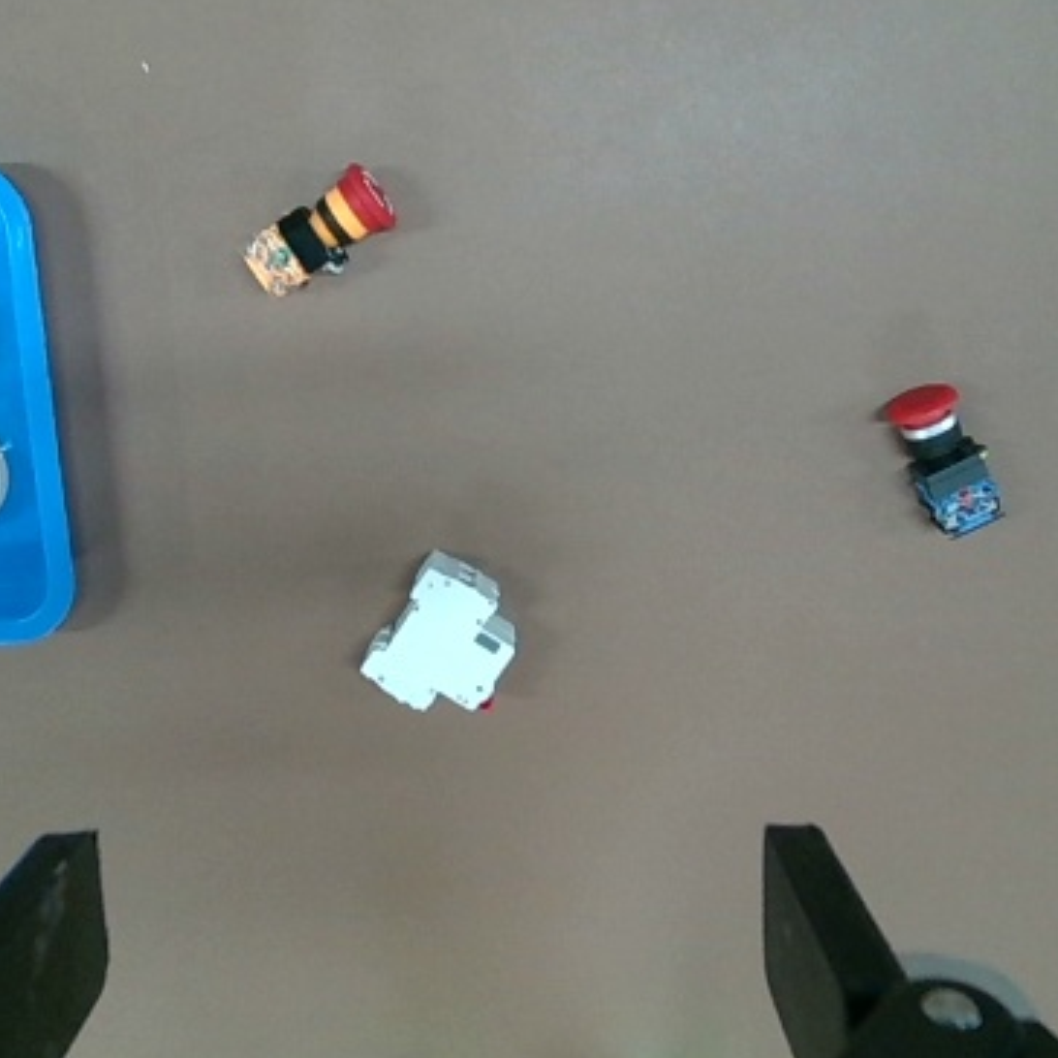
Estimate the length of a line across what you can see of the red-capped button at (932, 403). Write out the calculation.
Real span ~ 3.8 cm
Endpoints: (886, 418), (958, 395)
Span in pixels = sqrt((958 - 886)**2 + (418 - 395)**2) = 76 px
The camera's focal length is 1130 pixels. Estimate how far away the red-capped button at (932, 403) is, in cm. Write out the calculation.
Distance from the camera = focal length * real span / span in pixels = 1130 * 3.8 / 76 = 56.5 cm
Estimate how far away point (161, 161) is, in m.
0.60
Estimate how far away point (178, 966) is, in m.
0.70
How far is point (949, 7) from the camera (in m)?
0.58
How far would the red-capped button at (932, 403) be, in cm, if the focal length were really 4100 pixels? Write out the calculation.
Distance from the camera = focal length * real span / span in pixels = 4100 * 3.8 / 76 = 205.0 cm
